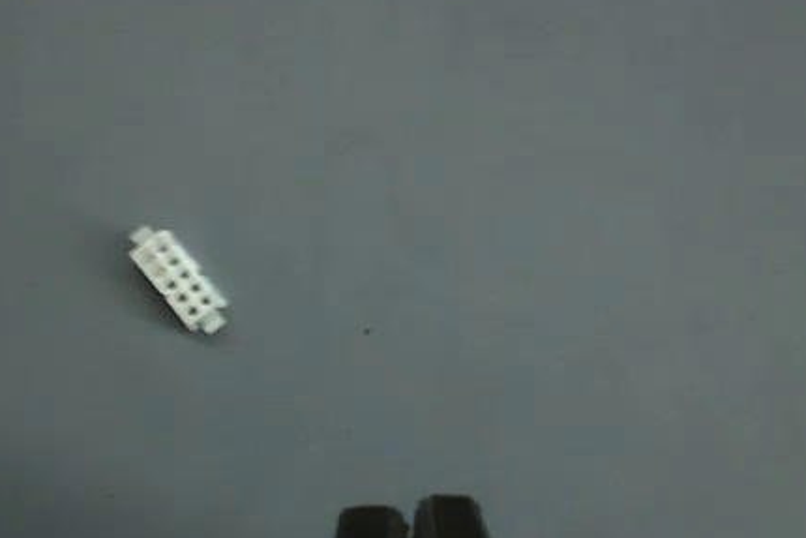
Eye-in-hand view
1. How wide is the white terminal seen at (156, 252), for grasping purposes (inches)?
0.5in
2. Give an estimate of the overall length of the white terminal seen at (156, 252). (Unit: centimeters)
3.3cm
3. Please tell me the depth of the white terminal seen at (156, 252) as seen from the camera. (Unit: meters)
0.289m
